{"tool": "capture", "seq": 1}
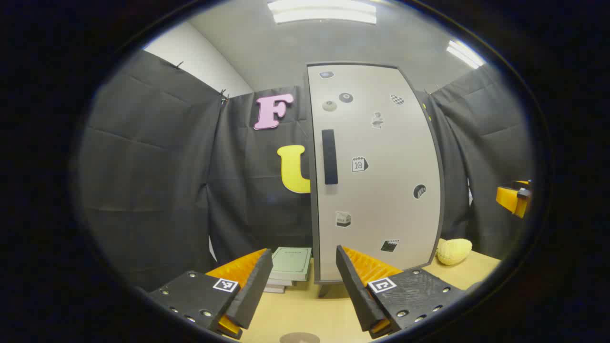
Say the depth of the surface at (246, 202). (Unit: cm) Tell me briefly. 87.6 centimetres, roughly.
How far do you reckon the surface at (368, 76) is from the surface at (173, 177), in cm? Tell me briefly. Straight line: 107.8 centimetres.
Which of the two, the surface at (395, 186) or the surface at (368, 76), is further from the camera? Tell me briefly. The surface at (368, 76), by depth.
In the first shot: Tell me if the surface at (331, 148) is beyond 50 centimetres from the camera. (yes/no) no
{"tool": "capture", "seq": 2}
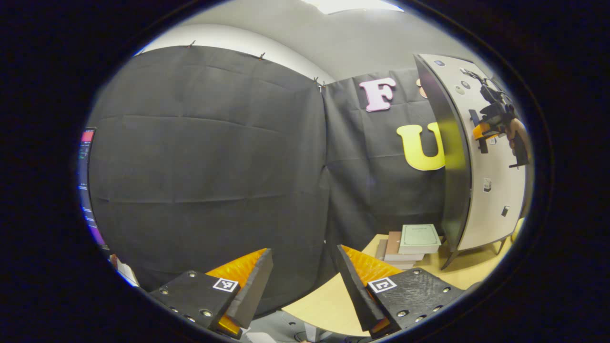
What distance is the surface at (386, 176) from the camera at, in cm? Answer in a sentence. It's 83.0 centimetres away.
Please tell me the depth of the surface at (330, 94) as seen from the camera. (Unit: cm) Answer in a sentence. The surface at (330, 94) sits about 114.0 centimetres away.
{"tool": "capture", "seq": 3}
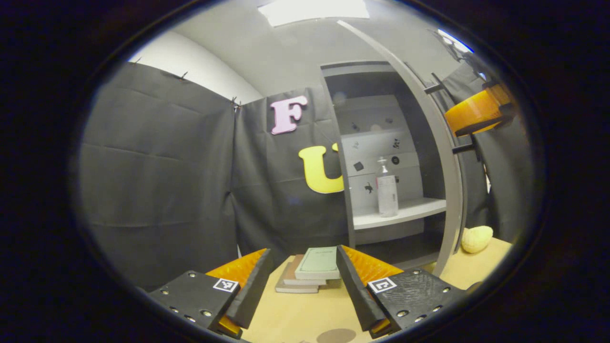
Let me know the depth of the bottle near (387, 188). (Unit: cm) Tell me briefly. Depth: 24.4 centimetres.
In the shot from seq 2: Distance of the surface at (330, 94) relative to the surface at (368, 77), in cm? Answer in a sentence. I get 38.9 centimetres.
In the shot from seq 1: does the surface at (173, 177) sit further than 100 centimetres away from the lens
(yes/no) no
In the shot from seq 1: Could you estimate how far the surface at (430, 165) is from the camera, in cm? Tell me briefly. Around 29.7 centimetres.
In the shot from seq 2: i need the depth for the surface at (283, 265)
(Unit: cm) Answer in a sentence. I'd say 76.7 centimetres.
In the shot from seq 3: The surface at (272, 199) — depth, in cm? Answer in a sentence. I'd say 45.7 centimetres.
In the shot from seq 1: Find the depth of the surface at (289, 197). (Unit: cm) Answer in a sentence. It's roughly 85.8 centimetres from the lens.
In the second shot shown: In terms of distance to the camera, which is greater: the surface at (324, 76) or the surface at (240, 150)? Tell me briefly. The surface at (324, 76).
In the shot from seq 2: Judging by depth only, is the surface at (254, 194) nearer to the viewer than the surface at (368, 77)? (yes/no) yes
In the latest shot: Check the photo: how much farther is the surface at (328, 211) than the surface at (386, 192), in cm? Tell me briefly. Close to 16.7 centimetres.
